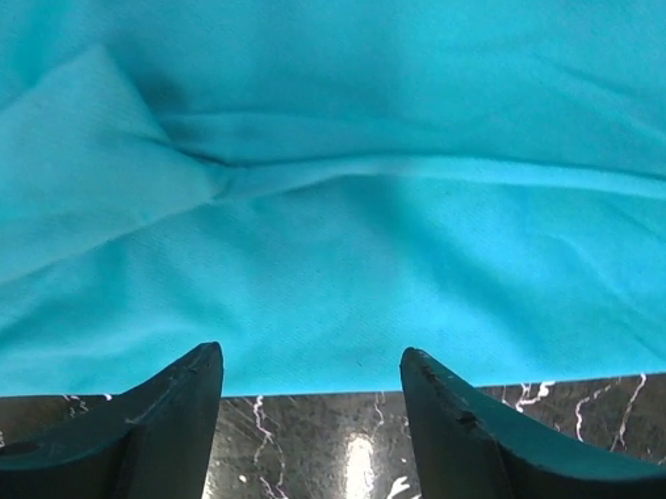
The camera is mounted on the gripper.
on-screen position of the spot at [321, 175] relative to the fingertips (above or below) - Above.
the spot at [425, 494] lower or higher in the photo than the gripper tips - Lower.
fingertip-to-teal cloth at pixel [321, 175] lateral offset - Right by 0.1 in.
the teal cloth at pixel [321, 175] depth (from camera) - 7.0 in.
